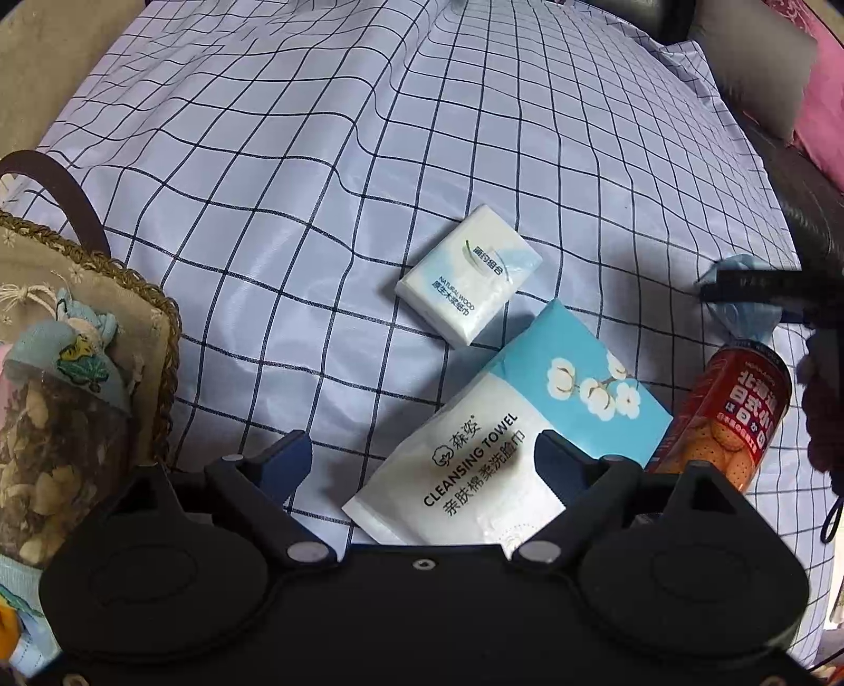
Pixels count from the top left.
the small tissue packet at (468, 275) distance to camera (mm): 213
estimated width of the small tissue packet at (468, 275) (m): 0.05
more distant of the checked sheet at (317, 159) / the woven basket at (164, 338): checked sheet
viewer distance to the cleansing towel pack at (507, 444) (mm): 165
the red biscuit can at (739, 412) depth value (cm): 17
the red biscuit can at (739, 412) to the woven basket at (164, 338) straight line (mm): 287
